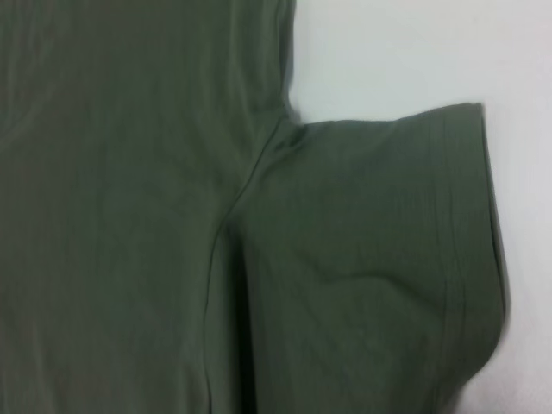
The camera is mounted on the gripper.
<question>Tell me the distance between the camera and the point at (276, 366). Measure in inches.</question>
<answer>roughly 9.4 in</answer>
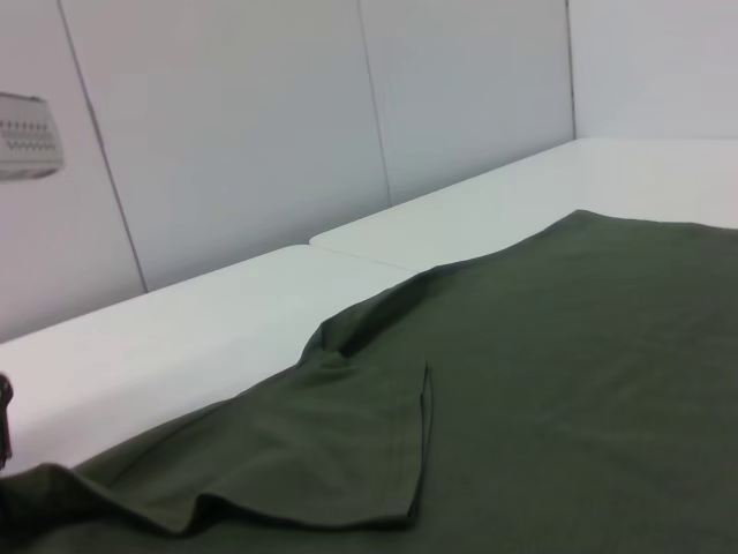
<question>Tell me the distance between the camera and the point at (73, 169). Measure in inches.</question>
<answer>roughly 33.7 in</answer>
